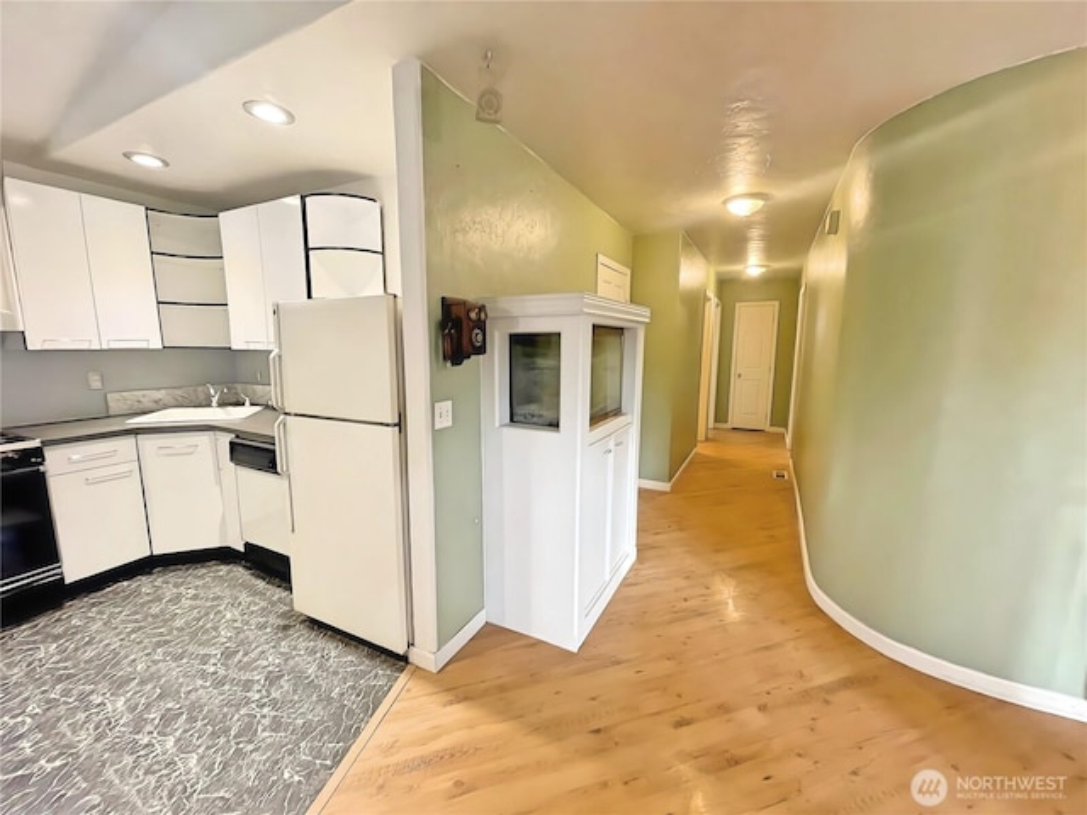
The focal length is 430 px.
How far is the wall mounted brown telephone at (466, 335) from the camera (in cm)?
181.3
